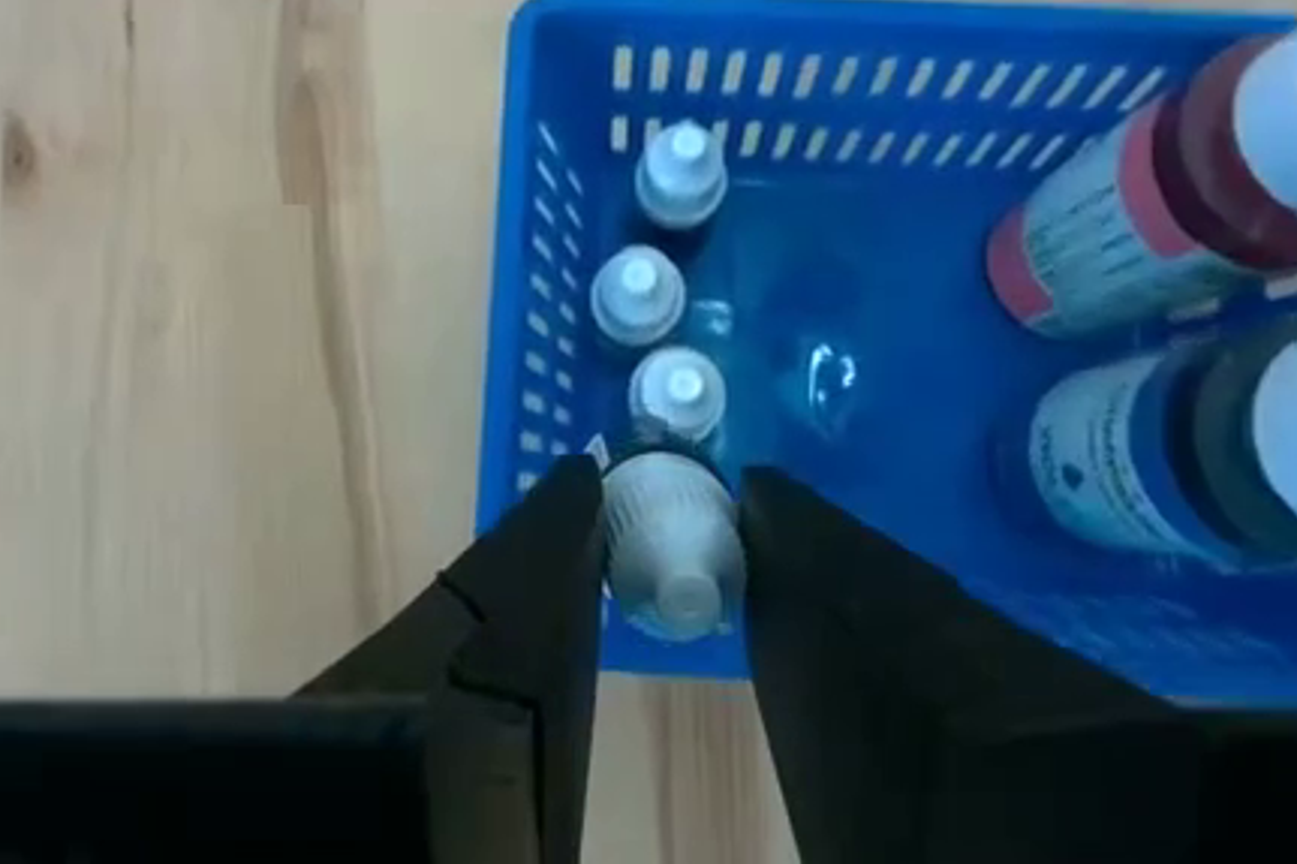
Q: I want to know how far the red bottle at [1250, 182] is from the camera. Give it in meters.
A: 0.134 m
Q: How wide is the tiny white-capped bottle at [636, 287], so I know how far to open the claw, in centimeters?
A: 1.9 cm
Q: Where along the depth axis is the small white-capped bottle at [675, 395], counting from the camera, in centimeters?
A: 16.8 cm
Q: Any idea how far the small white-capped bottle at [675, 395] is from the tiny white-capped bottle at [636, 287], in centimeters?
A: 2.0 cm
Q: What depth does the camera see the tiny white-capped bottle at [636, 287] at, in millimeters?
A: 171 mm
